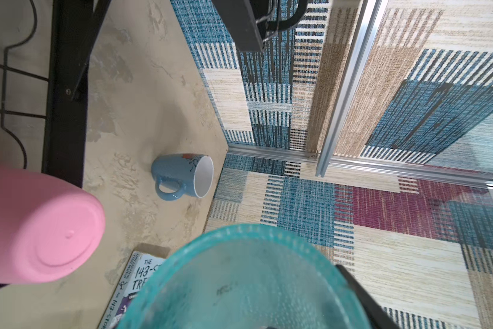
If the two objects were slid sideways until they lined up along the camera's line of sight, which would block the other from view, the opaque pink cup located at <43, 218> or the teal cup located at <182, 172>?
the opaque pink cup
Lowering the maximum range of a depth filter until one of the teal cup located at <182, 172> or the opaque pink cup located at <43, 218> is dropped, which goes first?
the teal cup
